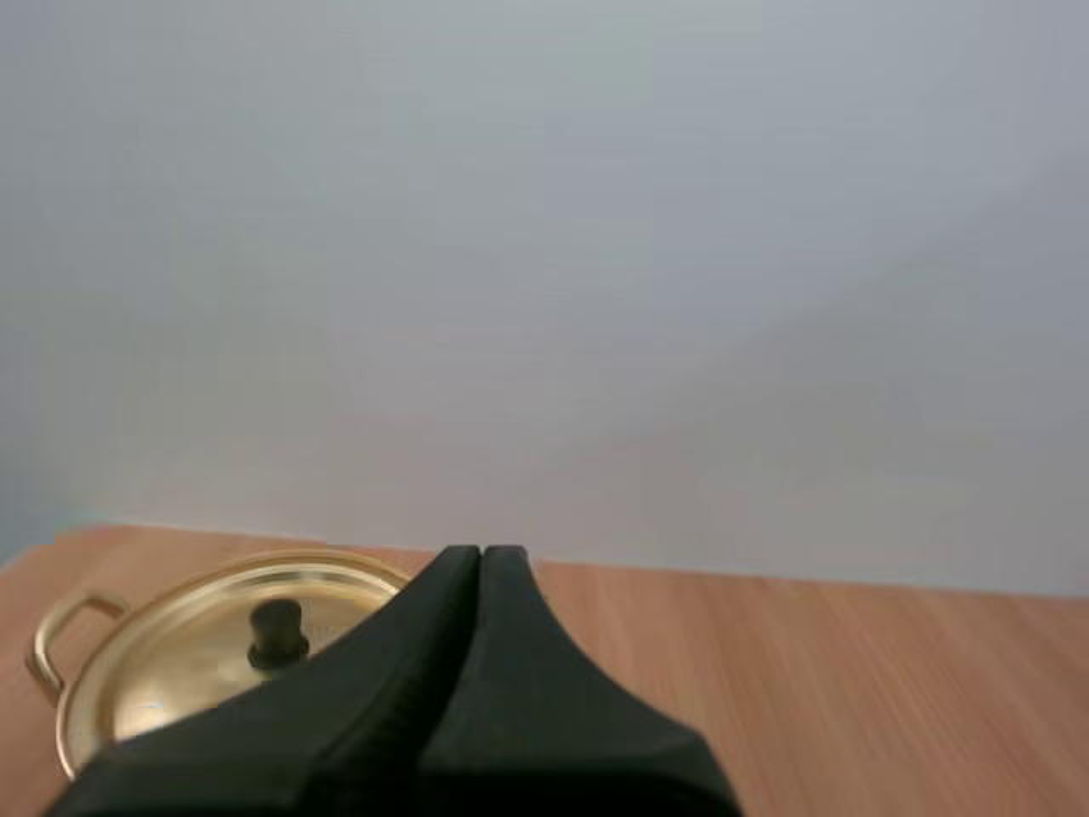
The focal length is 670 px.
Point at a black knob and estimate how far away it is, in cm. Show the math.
Location: (281, 645)
Endpoints: (254, 634), (302, 634)
Span in pixels = 302 - 254 = 48 px
True span ≈ 2.1 cm
Distance = focal length * true span / span in pixels = 670 * 2.1 / 48 = 29.3 cm
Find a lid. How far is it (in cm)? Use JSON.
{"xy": [225, 630], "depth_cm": 32.5}
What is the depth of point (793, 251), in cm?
43.2
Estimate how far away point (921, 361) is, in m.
0.47
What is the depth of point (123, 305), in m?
0.45
